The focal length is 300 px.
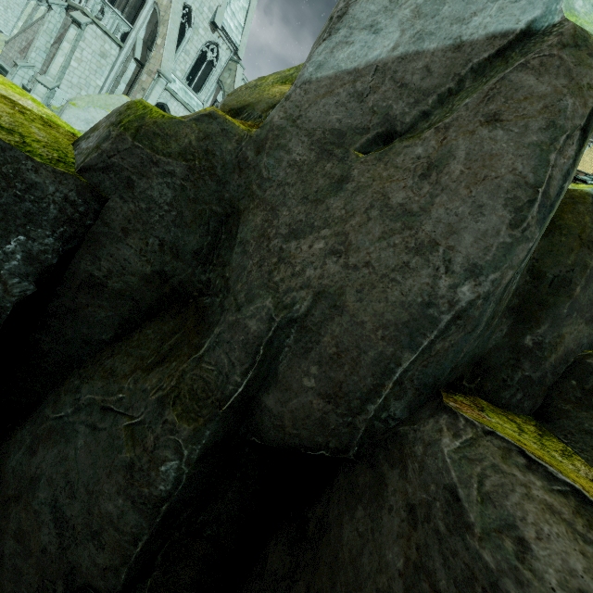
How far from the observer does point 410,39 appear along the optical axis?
6.93 feet

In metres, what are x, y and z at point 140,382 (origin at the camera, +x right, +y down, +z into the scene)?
(-1.17, 0.64, 2.22)

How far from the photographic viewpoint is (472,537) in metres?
1.04

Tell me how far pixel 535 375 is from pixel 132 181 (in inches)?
128

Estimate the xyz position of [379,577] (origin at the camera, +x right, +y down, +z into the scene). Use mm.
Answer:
(356, 1208, 1273)

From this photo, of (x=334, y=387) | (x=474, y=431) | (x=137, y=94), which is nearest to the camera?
(x=474, y=431)

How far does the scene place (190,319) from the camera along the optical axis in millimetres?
2463

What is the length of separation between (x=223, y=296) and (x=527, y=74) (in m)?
2.41

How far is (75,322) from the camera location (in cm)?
259

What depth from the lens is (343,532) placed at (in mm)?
1650

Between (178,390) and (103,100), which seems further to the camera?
(103,100)

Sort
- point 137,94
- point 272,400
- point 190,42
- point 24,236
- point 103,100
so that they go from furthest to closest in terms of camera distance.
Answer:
point 190,42 → point 137,94 → point 103,100 → point 24,236 → point 272,400

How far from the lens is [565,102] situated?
1.68m

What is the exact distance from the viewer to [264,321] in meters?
1.97

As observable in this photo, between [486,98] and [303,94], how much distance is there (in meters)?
1.28

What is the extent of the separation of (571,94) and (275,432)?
272cm

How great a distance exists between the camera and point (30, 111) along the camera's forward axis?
8.53 ft

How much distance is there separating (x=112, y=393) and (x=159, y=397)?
52 centimetres

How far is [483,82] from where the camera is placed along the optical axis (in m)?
1.89

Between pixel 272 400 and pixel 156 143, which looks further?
pixel 156 143

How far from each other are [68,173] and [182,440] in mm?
2087

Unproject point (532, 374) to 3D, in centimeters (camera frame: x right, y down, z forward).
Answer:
(159, 53, 200)

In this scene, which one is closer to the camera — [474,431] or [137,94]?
[474,431]
